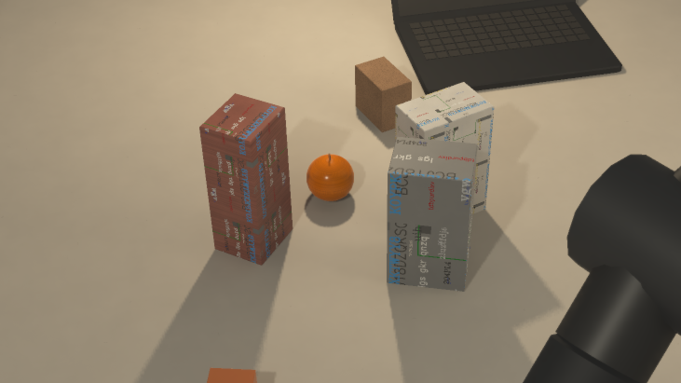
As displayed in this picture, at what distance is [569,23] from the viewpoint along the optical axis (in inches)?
68.15

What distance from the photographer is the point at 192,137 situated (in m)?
1.535

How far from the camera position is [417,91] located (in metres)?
1.612

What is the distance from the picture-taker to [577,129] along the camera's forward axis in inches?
60.23

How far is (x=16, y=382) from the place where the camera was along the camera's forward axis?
118.3 centimetres

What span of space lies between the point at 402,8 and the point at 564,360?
4.075ft

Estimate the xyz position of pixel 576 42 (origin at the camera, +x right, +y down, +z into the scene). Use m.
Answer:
(0.366, -0.232, 1.688)

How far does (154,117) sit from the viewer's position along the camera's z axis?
1.575m

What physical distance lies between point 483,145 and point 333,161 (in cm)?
19.6

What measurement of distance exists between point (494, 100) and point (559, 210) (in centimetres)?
26.0

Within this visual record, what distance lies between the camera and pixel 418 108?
4.250 ft

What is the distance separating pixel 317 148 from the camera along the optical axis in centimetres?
150.7

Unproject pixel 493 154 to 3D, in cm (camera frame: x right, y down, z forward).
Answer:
(21.0, -5.1, 148.8)

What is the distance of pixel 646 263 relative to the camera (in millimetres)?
550

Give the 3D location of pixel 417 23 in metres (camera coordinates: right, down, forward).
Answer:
(0.124, -0.269, 1.742)

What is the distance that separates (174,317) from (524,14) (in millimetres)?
826
